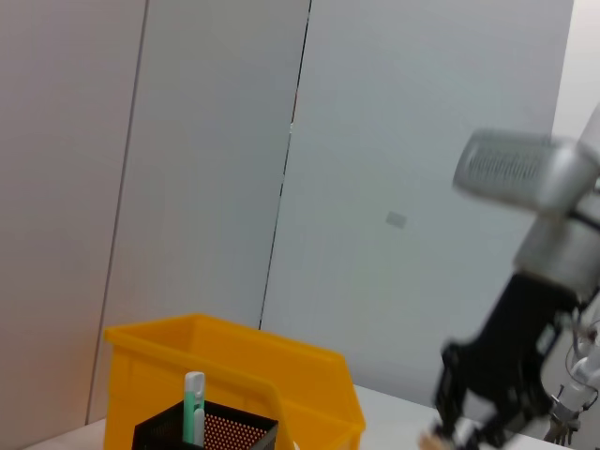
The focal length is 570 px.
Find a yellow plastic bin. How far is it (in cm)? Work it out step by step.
Pixel: (294, 383)
Endpoints: (110, 382), (352, 382)
Size in pixels = 352 - 110 = 242 px
Real size ~ 22.3 cm
Distance = focal length * real size / size in pixels = 570 * 22.3 / 242 = 52.5 cm
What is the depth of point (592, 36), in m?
2.21
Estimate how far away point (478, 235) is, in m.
0.84
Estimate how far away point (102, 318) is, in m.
0.58
